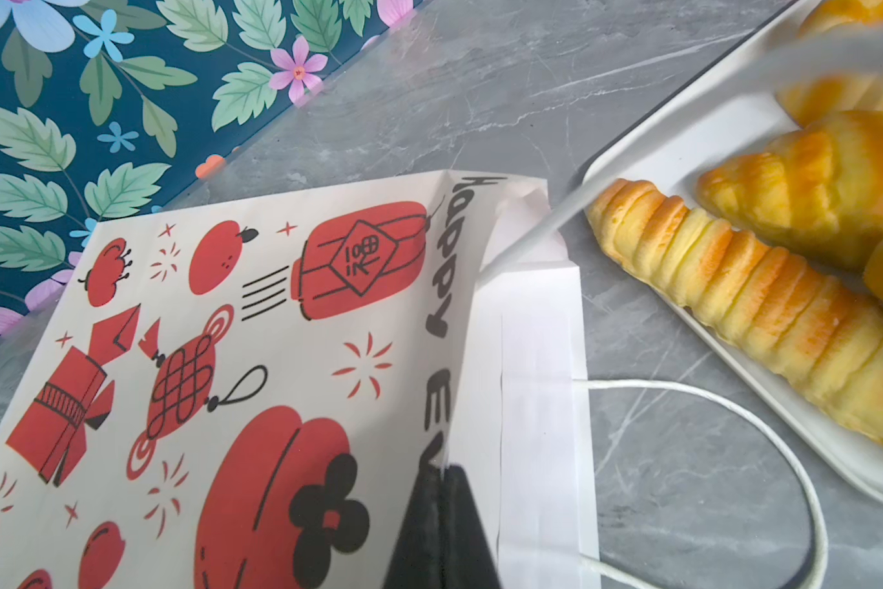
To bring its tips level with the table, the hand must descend 15.4 centimeters.
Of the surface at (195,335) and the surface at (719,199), the surface at (195,335) is higher.
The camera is 25.6 centimeters above the table.
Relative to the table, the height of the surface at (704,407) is 0.0 centimeters.
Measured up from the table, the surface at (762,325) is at 3.4 centimeters.
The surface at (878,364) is 3.9 centimeters above the table.
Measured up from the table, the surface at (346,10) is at 2.5 centimeters.
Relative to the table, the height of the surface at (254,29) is 6.0 centimeters.
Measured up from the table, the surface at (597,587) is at 0.0 centimeters.
